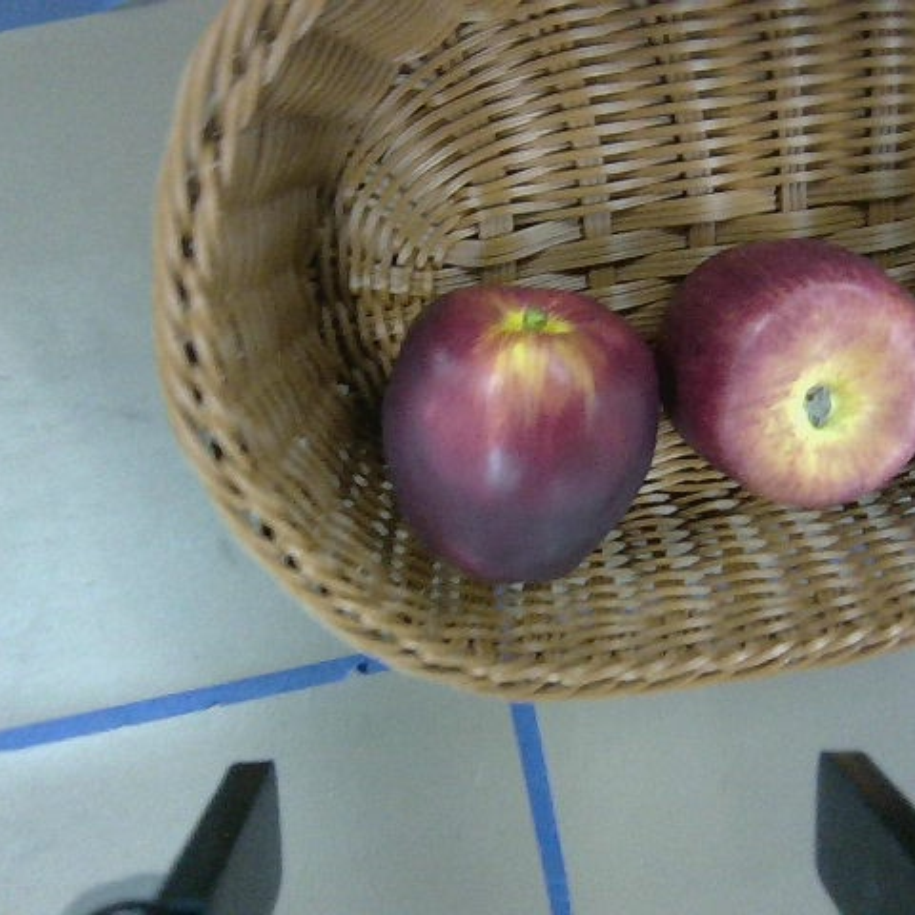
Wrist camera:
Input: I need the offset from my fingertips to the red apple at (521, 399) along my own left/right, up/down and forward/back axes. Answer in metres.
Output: 0.001 left / 0.065 up / 0.068 forward
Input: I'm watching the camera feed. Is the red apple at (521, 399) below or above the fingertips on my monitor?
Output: above
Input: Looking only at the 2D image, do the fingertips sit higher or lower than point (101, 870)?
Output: higher
